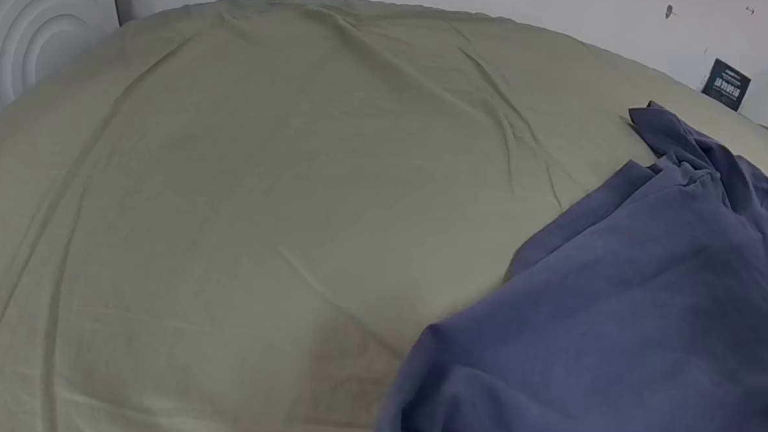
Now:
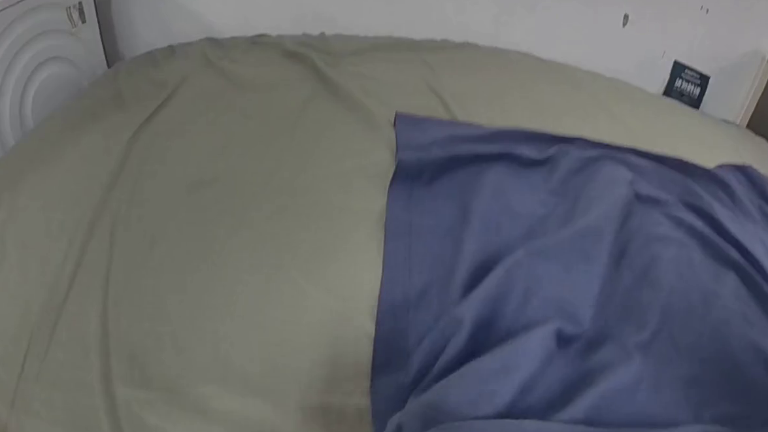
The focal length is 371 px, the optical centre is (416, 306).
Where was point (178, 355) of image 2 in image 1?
[128, 351]
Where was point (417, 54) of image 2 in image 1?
[448, 24]
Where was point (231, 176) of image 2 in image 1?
[224, 133]
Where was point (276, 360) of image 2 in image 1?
[245, 369]
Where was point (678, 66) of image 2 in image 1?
[719, 65]
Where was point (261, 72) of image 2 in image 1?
[276, 31]
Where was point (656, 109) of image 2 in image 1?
[699, 106]
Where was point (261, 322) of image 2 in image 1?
[232, 315]
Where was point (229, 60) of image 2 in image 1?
[244, 19]
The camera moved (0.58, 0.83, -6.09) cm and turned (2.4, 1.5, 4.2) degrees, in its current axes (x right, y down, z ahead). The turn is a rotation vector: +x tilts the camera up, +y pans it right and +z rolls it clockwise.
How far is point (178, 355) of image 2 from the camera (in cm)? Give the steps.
In image 1: (128, 351)
Lens distortion: too large to triangulate
Depth by eye ≈ 20.7 cm
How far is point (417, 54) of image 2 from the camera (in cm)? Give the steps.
In image 1: (448, 24)
Lens distortion: too large to triangulate
Depth by eye ≈ 65.1 cm
